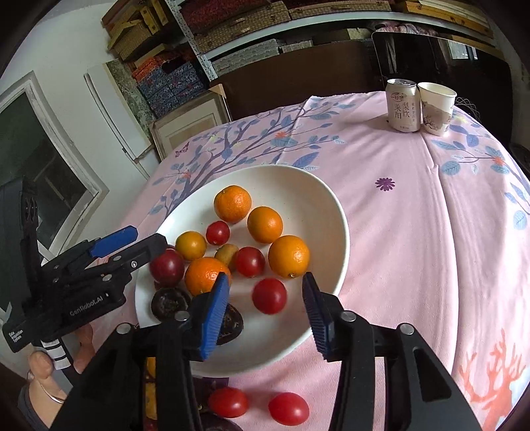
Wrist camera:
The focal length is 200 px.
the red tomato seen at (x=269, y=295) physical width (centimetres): 2.8
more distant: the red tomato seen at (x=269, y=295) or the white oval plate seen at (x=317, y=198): white oval plate
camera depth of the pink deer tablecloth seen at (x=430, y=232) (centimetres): 15.9
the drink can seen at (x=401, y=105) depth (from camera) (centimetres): 23.9
